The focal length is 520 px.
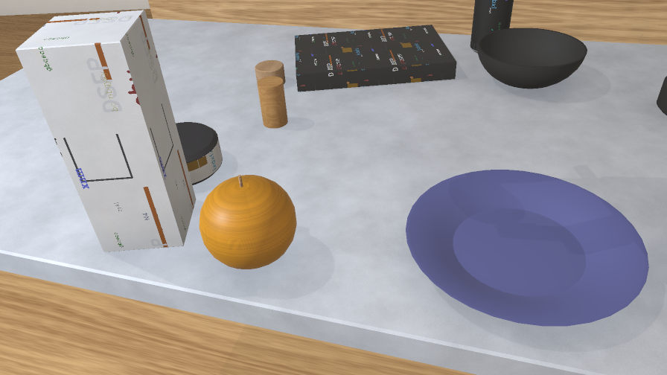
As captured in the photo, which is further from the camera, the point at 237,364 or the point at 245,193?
the point at 237,364

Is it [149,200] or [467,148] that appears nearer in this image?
[149,200]

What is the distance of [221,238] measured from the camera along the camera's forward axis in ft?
1.289

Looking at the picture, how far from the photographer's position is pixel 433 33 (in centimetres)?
78.1

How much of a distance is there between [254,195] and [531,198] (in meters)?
0.254

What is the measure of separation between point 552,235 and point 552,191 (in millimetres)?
51

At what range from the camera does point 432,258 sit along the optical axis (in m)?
0.414

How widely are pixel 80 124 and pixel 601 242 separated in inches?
16.58

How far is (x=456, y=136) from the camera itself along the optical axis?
0.587 metres

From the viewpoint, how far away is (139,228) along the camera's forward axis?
1.467 ft

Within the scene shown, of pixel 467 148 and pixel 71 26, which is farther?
pixel 467 148

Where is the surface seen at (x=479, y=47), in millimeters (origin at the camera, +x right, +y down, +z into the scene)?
(190, -183, 673)

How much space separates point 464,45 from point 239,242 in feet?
1.835

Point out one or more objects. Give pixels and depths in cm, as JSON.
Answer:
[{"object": "cylinder", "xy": [272, 102], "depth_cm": 60.3}, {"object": "bowl", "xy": [530, 53], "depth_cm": 72.2}, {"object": "plate", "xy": [527, 248], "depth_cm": 43.1}, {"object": "book", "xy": [371, 58], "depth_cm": 71.6}]

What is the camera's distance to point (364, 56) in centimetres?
72.2

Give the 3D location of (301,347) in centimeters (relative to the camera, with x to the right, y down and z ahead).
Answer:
(-7.5, 38.0, 122.3)

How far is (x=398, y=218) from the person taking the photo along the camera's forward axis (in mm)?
477

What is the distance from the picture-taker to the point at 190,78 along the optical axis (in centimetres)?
75.6
